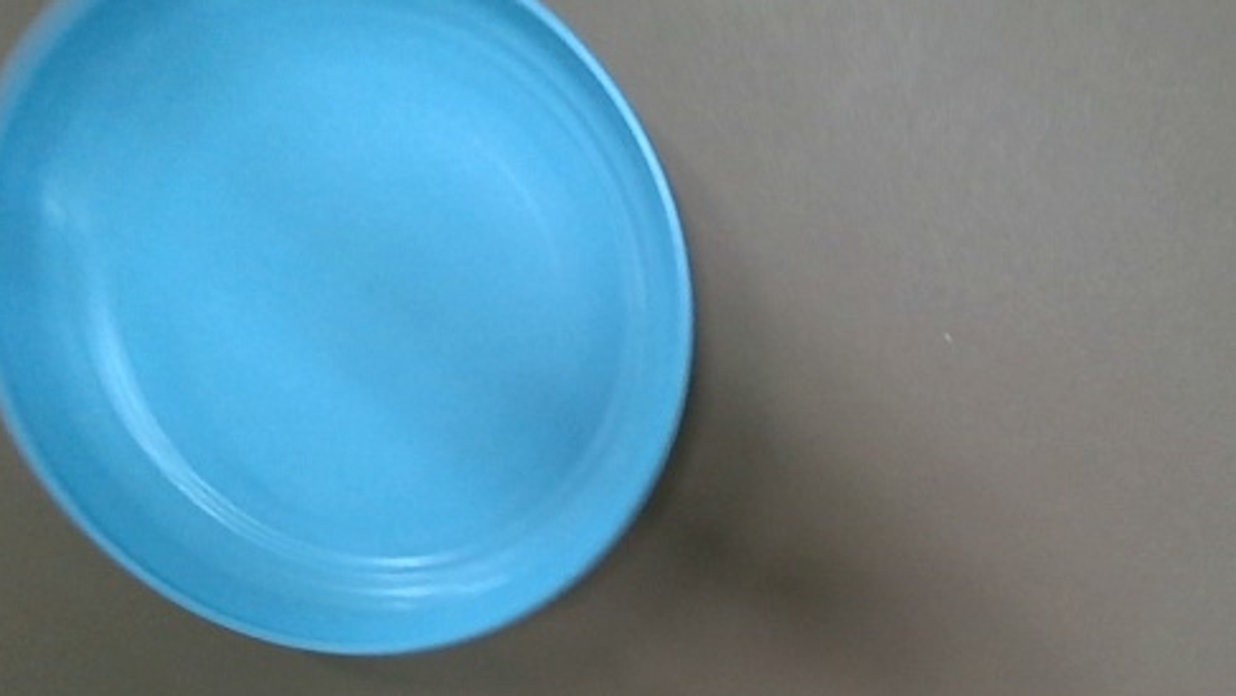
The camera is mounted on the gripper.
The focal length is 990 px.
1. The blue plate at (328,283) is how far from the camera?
Roughly 0.285 metres
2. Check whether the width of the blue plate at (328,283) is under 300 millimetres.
Yes
